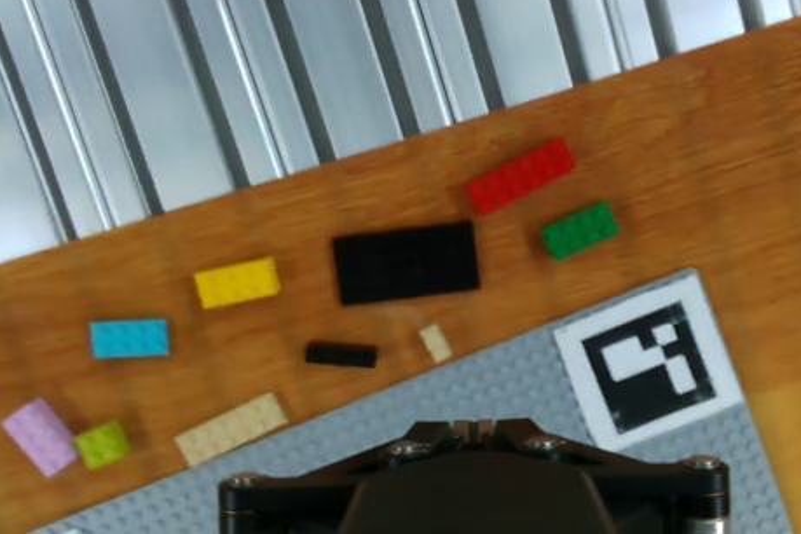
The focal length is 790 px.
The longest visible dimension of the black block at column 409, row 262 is 62 millimetres.
